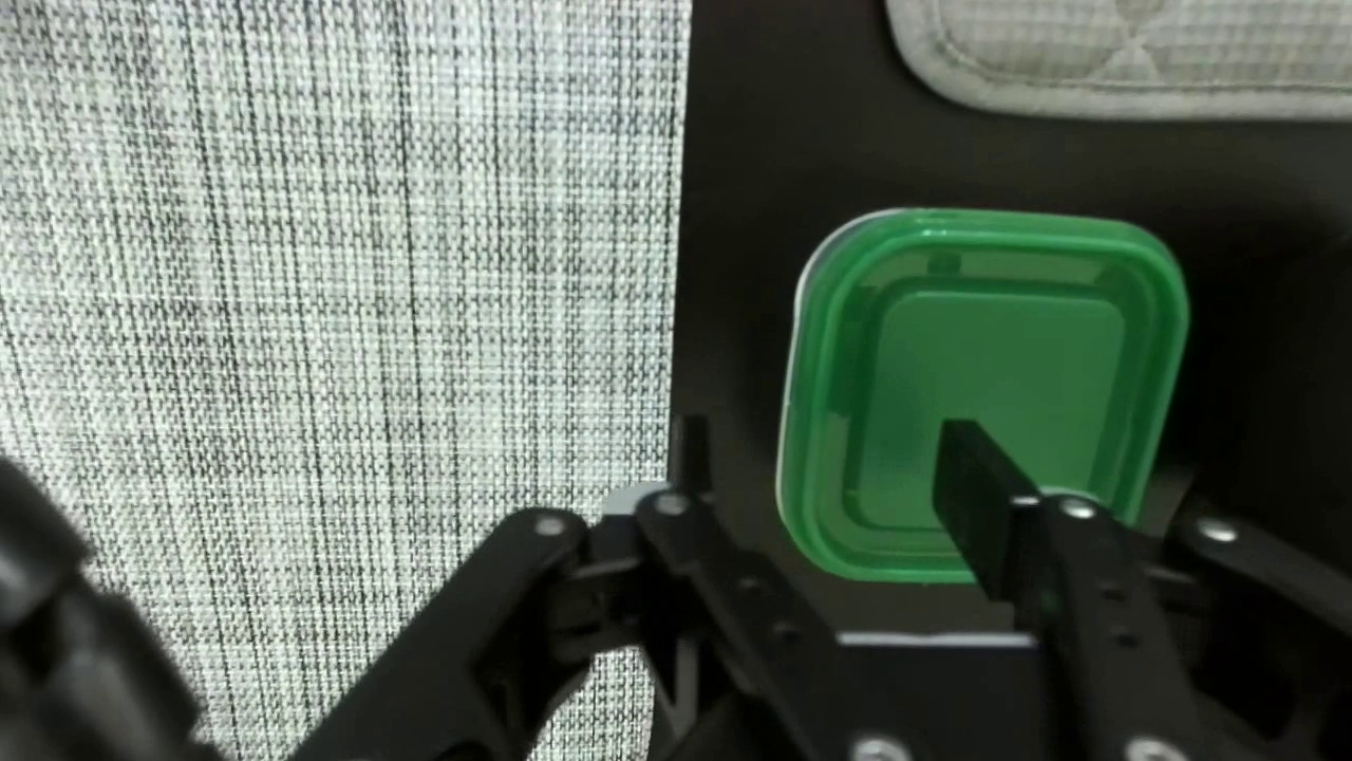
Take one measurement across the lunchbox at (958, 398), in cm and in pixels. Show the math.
True size ≈ 8.8 cm
Endpoints: (784, 384), (1168, 415)
Size in the image = sqrt((1168 - 784)^2 + (415 - 384)^2) = 385 px
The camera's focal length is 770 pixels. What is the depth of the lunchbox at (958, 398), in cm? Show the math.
Depth = focal length * true size / size in the image = 770 * 8.8 / 385 = 17.6 cm
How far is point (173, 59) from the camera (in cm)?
17.3
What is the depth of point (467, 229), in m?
0.19
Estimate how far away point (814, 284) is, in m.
0.17
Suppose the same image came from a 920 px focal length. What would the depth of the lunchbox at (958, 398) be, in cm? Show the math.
Depth = focal length * true size / size in the image = 920 * 8.8 / 385 = 21.0 cm
